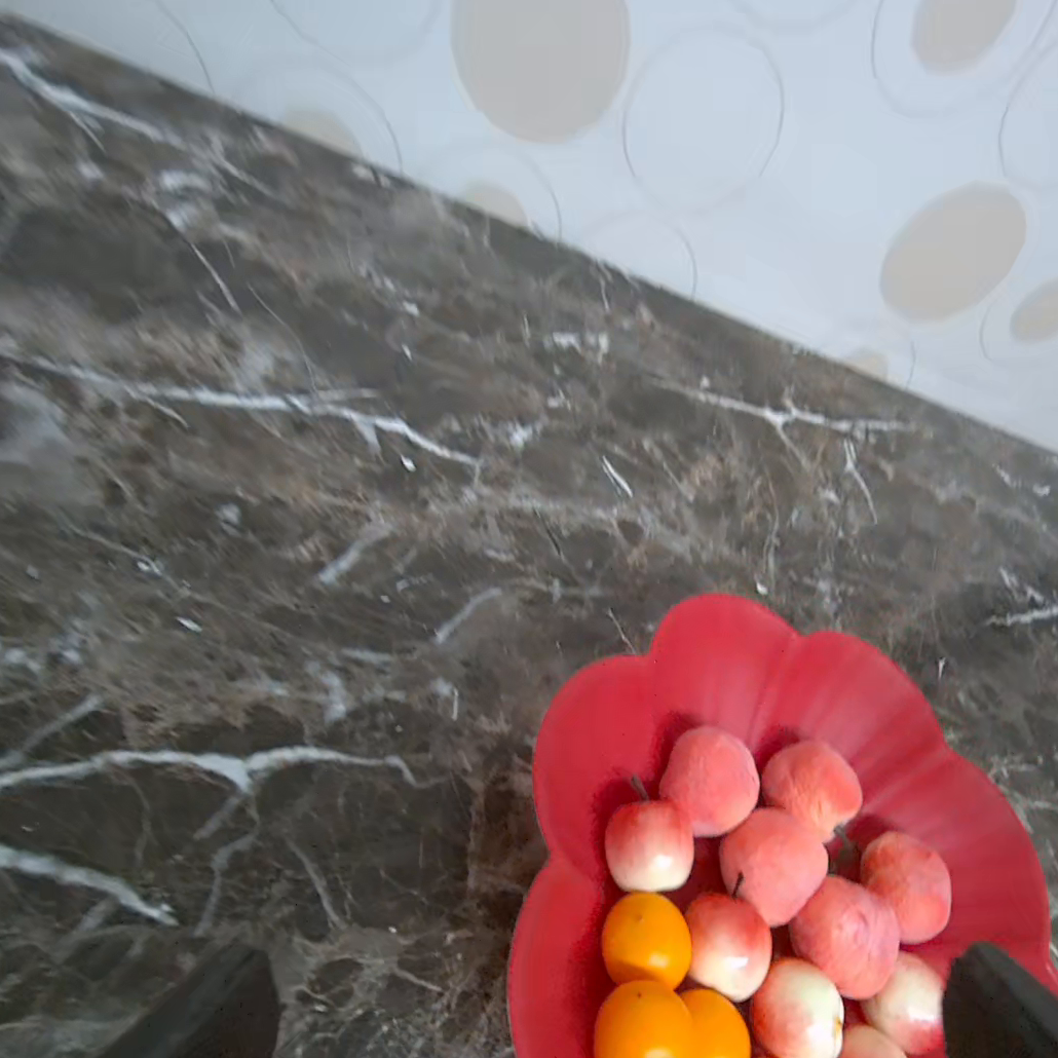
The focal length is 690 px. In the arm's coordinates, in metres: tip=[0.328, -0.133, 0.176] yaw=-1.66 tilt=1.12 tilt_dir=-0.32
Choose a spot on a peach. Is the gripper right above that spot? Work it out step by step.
Peach: pixel (768, 855)
Where the gripper would land: (383, 1052)
Gap right in the image ≈ 0.137 m
Gap up in the image ≈ 0.064 m
Image right, in the arm's axes = (cos(yaw), sin(yaw)) = (cos(-1.66), sin(-1.66)) = (-0.089, -0.996)
Image up, in the arm's axes = (-sin(yaw), cos(yaw)) = (0.996, -0.089)
Move = gap right * image right + gap up * image up = 0.137 * (-0.089, -0.996) + 0.064 * (0.996, -0.089) = (0.052, -0.142) m
New position = tip + move = (0.328, -0.133) + (0.052, -0.142) = (0.380, -0.275) m
Distance to move = sqrt(0.052^2 + (-0.142)^2) = 0.151 m
Lined up (within 0.02 m)? 0.151 >= 0.02, so no
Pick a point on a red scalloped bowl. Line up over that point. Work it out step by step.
Red scalloped bowl: pixel (733, 670)
Where the gripper would land: (383, 1052)
Gap right in the image ≈ 0.133 m
Gap up in the image ≈ 0.144 m
Image right, in the arm's axes = (cos(yaw), sin(yaw)) = (cos(-1.66), sin(-1.66)) = (-0.089, -0.996)
Image up, in the arm's axes = (-sin(yaw), cos(yaw)) = (0.996, -0.089)
Move = gap right * image right + gap up * image up = 0.133 * (-0.089, -0.996) + 0.144 * (0.996, -0.089) = (0.132, -0.145) m
New position = tip + move = (0.328, -0.133) + (0.132, -0.145) = (0.460, -0.278) m
Distance to move = sqrt(0.132^2 + (-0.145)^2) = 0.196 m
Lined up to begin with (within 0.02 m)? 0.196 >= 0.02, so no
